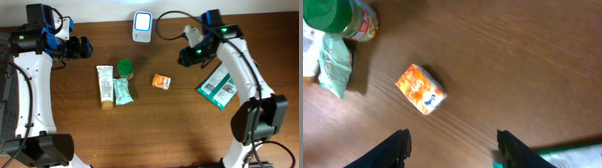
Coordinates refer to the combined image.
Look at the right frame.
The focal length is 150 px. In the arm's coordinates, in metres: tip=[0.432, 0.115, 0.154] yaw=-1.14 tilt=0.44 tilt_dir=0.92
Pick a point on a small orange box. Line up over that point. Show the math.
Small orange box: pixel (421, 89)
Going straight down, the gripper lands at: (472, 100)
Offset right in the image: about -0.079 m
Offset up in the image: about 0.018 m
Image right, in the arm's axes = (cos(yaw), sin(yaw)) = (cos(-1.14), sin(-1.14)) = (0.418, -0.909)
Image up, in the arm's axes = (-sin(yaw), cos(yaw)) = (0.909, 0.418)
Move = offset right * image right + offset up * image up = -0.079 * (0.418, -0.909) + 0.018 * (0.909, 0.418) = (-0.017, 0.079) m
Goal = tip + move = (0.432, 0.115) + (-0.017, 0.079) = (0.415, 0.194) m
Length of the move = sqrt((-0.017)^2 + 0.079^2) = 0.081 m
Already lined up (within 0.02 m)? 0.081 >= 0.02, so no
